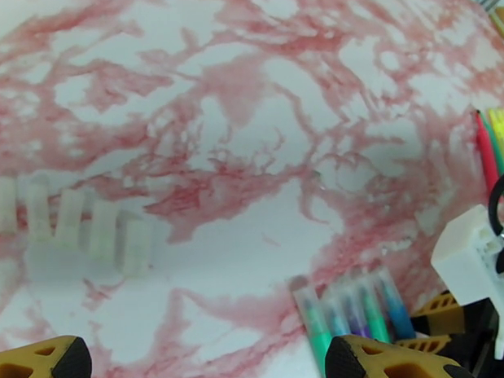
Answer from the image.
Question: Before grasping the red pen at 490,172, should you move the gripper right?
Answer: yep

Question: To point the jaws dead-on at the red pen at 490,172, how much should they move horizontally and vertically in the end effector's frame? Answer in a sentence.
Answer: The in-plane displacement from the gripper axis to the red pen at 490,172 amounts to 33.7 centimetres right and 3.9 centimetres down.

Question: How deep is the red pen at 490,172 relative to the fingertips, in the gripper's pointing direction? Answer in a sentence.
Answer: Depth-wise, along the approach, the red pen at 490,172 lies in front of the fingers by 21.8 centimetres.

